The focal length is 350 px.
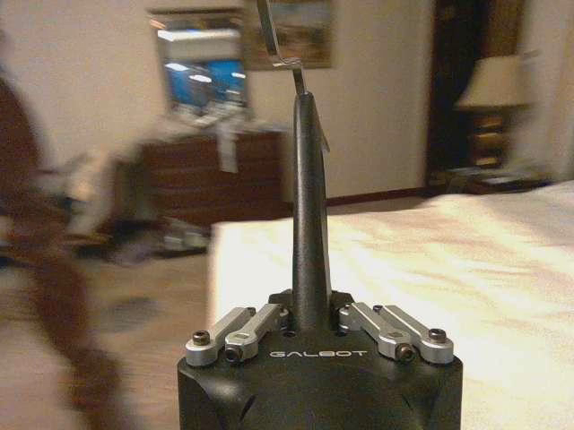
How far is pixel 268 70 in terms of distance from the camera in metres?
3.250

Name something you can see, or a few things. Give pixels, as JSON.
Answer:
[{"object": "dark hanger", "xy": [309, 206]}]

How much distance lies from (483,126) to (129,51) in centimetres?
291.5

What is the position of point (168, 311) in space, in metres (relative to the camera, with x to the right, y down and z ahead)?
(-0.737, 0.561, 2.154)

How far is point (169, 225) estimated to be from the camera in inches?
119.96

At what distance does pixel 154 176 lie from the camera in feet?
9.585

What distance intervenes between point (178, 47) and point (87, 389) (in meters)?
3.135

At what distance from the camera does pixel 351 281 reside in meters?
1.144

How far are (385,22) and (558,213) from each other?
266.3 cm

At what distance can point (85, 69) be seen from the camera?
299.3cm

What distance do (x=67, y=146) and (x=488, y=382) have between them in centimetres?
357.0

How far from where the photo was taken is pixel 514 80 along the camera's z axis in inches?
88.48

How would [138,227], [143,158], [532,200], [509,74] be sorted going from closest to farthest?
[532,200], [509,74], [143,158], [138,227]

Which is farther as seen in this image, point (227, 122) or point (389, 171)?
point (389, 171)

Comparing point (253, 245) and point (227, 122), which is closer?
point (253, 245)

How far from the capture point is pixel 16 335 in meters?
2.015

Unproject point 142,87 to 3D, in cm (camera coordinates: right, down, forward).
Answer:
(-130.4, -118.0, 312.3)

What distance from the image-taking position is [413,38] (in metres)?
3.471
